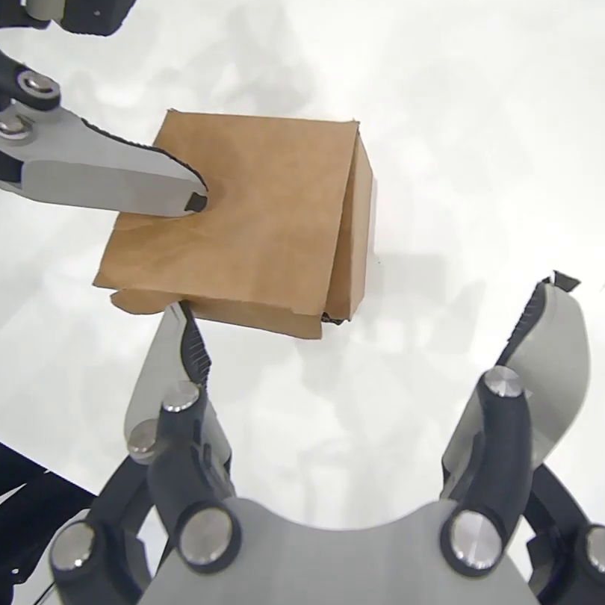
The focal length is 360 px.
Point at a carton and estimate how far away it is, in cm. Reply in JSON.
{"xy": [249, 227], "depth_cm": 12.3}
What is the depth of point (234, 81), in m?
0.220
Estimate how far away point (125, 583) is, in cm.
6.4
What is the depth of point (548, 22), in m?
0.189
